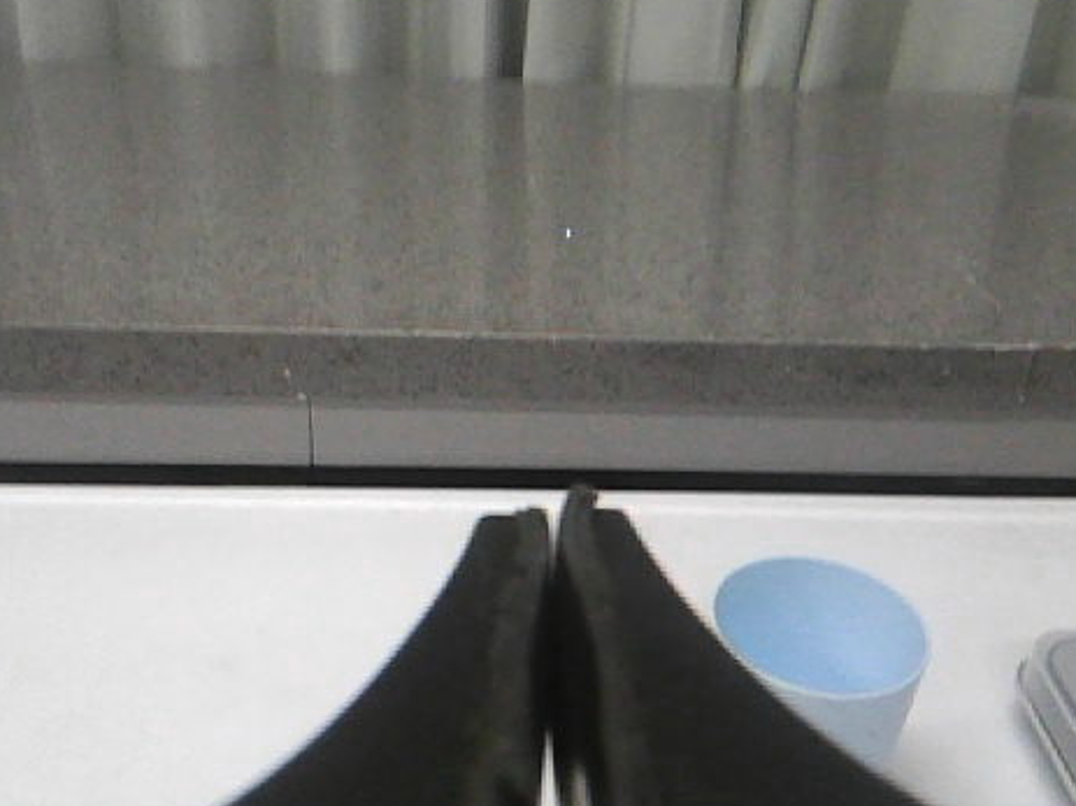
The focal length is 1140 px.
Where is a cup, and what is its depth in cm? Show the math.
Pixel: (823, 635)
Edges: (735, 569), (910, 700)
Size in pixels = sqrt((910 - 735)^2 + (700 - 569)^2) = 219 px
True size ≈ 7.7 cm
Depth = focal length * true size / size in pixels = 1140 * 7.7 / 219 = 40.1 cm
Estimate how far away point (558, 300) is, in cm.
61.6
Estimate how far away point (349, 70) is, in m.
1.14
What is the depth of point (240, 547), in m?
0.56
